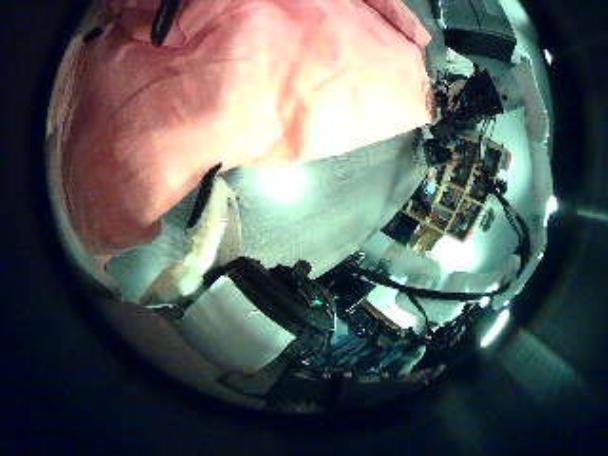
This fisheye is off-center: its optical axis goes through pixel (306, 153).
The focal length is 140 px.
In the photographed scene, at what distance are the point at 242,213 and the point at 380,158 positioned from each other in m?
0.199

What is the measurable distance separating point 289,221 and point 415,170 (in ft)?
1.278

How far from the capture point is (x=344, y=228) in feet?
0.684

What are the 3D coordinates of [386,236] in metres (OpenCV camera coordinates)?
(0.267, 0.276, 0.396)

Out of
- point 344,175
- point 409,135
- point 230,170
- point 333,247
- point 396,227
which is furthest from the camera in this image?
point 396,227

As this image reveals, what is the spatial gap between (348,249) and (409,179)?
0.247 m

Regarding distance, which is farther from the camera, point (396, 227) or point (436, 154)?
point (396, 227)

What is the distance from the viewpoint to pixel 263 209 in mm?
119

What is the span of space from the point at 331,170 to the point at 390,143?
12.9cm

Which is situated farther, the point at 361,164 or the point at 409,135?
the point at 409,135

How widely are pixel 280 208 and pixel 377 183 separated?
0.557 feet

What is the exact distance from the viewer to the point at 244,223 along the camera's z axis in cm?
11.2

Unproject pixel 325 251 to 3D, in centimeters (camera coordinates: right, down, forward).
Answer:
(3.1, 15.7, 20.1)

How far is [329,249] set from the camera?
20.6cm

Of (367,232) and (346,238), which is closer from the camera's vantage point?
(346,238)

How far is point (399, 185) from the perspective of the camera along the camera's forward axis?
11.72 inches

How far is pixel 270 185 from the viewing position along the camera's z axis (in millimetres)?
117

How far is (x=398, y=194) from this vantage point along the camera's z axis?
31.1 centimetres

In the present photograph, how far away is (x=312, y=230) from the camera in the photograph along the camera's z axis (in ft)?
0.542

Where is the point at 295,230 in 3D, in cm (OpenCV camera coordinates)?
(-1.2, 8.6, 14.8)

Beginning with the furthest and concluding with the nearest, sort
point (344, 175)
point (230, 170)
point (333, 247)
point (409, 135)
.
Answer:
point (409, 135)
point (333, 247)
point (344, 175)
point (230, 170)

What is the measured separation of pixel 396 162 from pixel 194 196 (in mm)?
299

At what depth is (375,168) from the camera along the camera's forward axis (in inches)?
7.99
